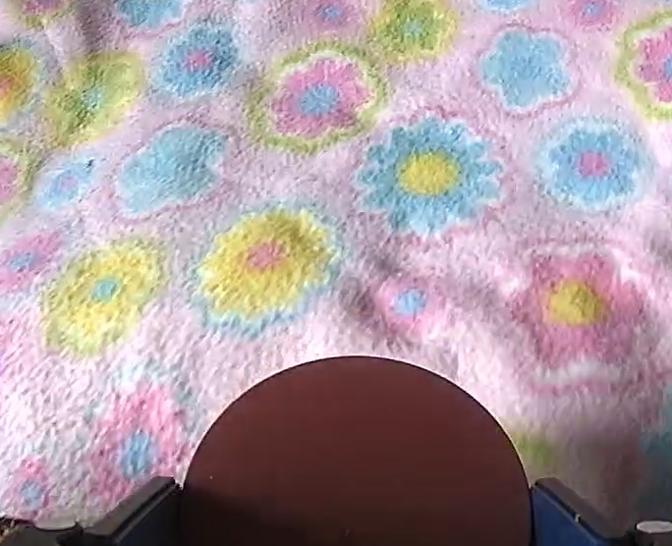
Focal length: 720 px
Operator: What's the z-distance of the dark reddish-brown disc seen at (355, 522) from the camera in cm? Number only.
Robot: 12.8
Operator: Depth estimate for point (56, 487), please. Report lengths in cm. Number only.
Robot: 23.5
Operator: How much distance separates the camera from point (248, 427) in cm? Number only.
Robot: 13.7
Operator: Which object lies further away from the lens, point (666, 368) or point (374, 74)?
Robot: point (374, 74)
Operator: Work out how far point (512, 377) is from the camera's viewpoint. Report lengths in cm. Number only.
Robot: 21.5
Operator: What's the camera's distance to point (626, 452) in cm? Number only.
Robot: 19.3
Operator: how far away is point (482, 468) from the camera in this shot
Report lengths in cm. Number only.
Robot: 13.1
